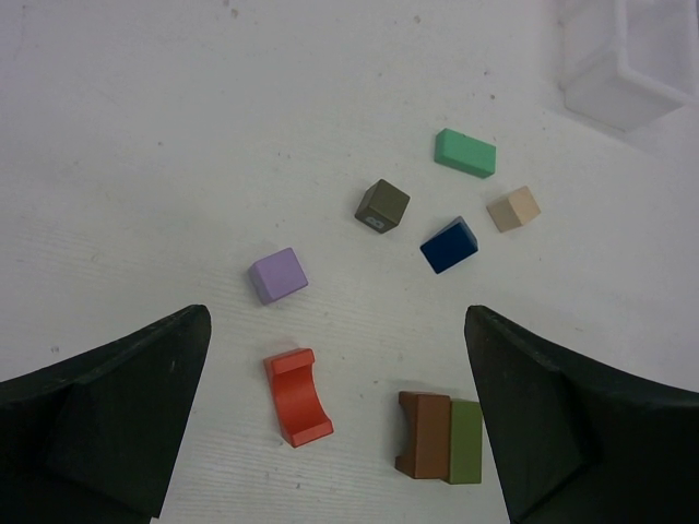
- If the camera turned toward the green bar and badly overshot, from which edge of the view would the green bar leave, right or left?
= left
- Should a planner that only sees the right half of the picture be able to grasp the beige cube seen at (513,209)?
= yes
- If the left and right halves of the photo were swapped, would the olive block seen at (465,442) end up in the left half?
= yes
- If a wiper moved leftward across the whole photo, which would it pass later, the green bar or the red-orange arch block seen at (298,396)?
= the red-orange arch block
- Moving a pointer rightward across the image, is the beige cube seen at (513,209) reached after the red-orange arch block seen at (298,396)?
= yes
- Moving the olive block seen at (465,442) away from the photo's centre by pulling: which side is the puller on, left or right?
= right
